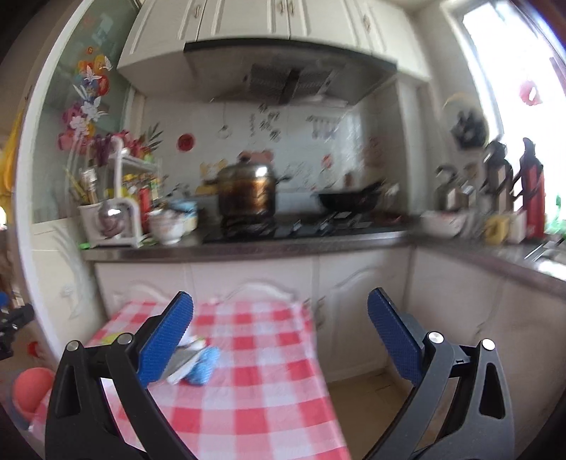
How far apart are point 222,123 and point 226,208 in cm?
56.5

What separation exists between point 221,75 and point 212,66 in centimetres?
10.2

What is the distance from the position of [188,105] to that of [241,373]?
1266 millimetres

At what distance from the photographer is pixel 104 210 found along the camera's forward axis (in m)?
0.503

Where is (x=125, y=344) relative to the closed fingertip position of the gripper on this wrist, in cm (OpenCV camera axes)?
(-6.0, 0.7, -7.1)

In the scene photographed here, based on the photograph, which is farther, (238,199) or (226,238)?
(238,199)

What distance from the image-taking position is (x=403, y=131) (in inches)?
36.97

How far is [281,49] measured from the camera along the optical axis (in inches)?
23.41

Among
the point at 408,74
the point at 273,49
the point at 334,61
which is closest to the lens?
the point at 273,49

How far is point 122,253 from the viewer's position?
0.577 meters

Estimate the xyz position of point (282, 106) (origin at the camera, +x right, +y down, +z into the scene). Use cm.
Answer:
(1.6, -69.8, 107.8)

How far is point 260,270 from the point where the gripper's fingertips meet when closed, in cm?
54.5

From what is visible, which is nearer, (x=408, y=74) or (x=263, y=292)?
(x=263, y=292)

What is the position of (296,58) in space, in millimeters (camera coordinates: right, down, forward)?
(66, -677, 650)

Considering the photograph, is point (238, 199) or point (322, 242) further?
point (238, 199)

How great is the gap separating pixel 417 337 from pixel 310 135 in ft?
3.979

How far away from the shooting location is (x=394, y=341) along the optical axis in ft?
0.253

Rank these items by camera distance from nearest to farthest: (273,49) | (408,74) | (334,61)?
1. (273,49)
2. (334,61)
3. (408,74)

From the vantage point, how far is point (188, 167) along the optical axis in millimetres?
1064

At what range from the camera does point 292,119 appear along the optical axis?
1098 mm

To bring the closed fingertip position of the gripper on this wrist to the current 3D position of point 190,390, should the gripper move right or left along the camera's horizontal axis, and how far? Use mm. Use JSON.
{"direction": "left", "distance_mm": 170}

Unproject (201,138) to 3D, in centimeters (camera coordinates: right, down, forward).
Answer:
(-42.7, -50.0, 104.9)

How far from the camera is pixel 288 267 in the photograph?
674 mm

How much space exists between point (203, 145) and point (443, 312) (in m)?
1.318

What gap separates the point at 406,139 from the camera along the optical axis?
3.064 ft

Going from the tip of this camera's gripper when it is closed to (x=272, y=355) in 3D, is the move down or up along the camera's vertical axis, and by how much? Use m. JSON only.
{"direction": "down", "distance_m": 0.237}

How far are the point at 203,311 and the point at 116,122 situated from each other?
101.4 centimetres
